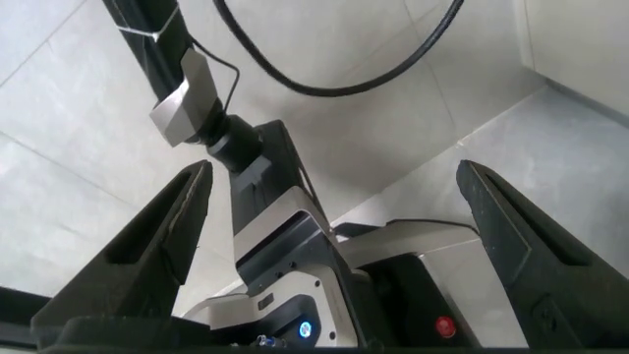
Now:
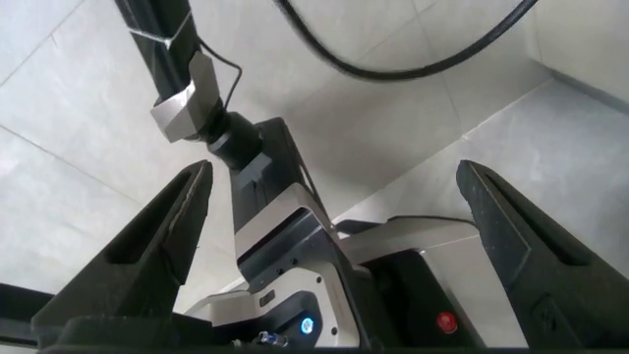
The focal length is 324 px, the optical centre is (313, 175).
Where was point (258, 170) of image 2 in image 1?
[258, 173]
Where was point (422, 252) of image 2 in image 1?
[420, 256]
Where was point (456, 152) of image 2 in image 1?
[451, 158]
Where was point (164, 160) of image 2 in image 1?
[160, 164]
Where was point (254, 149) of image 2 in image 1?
[253, 152]
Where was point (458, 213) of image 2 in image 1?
[455, 218]
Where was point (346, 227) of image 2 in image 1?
[345, 230]
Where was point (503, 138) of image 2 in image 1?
[498, 143]
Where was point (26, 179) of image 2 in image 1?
[20, 183]
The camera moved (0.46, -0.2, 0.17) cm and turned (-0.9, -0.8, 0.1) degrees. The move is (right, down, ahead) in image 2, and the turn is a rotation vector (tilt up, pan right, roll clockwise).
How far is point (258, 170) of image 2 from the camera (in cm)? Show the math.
Match in image 1: (258, 173)
Lens distortion: small
Without the rotation = (258, 173) rotated by (0.9, 0.8, -0.1) degrees = (263, 168)
Disparity in x = 263 - 258 = 5 px, too small to triangulate
Estimated depth ~ 51.4 cm
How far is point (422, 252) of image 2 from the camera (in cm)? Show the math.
Match in image 1: (420, 256)
Lens distortion: small
Without the rotation = (420, 256) rotated by (0.9, 0.8, -0.1) degrees = (425, 251)
Disparity in x = 425 - 422 = 3 px, too small to triangulate
Estimated depth ~ 54.9 cm
